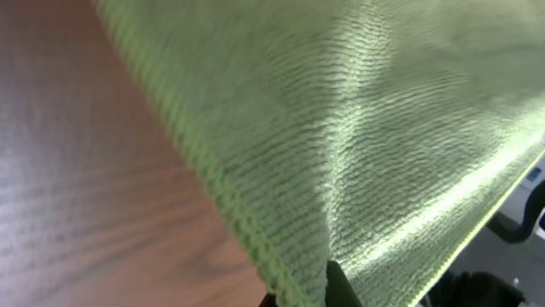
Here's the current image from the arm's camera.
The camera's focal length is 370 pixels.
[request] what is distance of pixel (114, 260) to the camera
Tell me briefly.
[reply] 7.0 inches.
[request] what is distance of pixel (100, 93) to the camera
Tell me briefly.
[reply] 5.2 inches.
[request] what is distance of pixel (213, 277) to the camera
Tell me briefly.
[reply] 9.6 inches.
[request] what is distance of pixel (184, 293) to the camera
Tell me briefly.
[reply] 9.1 inches.
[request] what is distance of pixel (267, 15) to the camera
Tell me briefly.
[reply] 4.4 inches.
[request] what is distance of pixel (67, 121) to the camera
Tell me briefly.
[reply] 5.1 inches.
